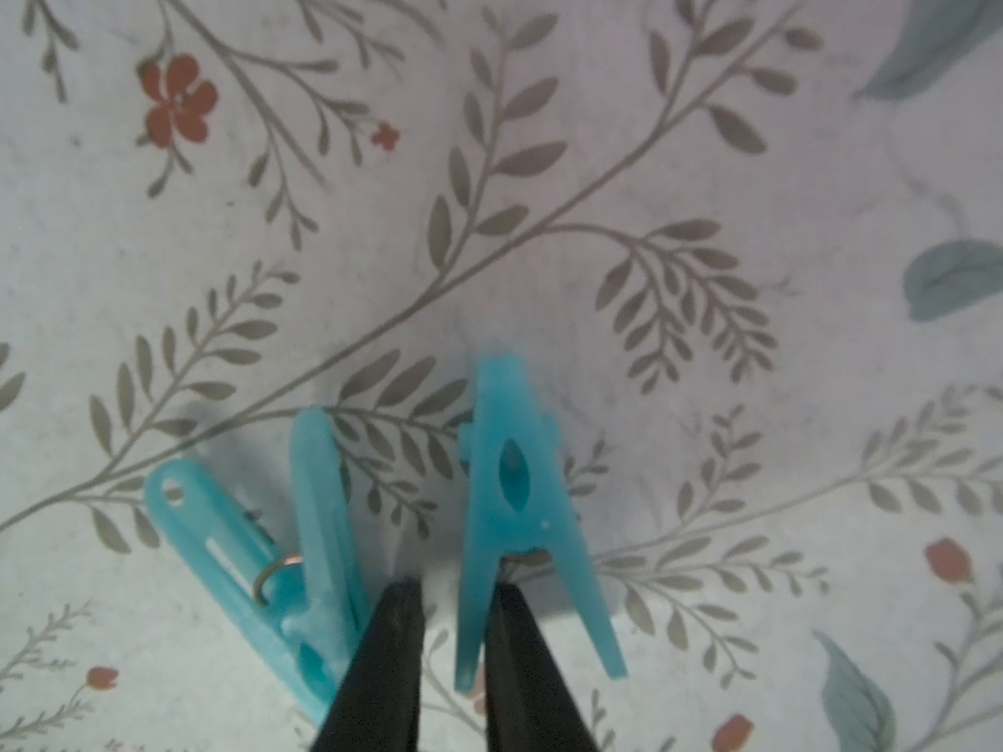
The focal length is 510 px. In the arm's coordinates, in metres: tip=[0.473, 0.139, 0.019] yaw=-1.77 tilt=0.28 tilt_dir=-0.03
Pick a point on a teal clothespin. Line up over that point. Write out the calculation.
Teal clothespin: pixel (507, 502)
Spot straight below the gripper: (453, 617)
Error right in the picture ≈ 0.010 m
Error up in the picture ≈ 0.023 m
Picture right, in the arm's axes = (cos(yaw), sin(yaw)) = (cos(-1.77), sin(-1.77)) = (-0.198, -0.980)
Picture up, in the arm's axes = (-sin(yaw), cos(yaw)) = (0.980, -0.198)
Move = error right × picture right + error up × picture up = 0.010 × (-0.198, -0.980) + 0.023 × (0.980, -0.198) = (0.021, -0.014) m
New position = tip + move = (0.473, 0.139) + (0.021, -0.014) = (0.494, 0.125) m
Distance to move = √(0.021² + (-0.014)²) = 0.025 m
Lined up to begin with (within 0.02 m)? 0.025 ≥ 0.02, so no
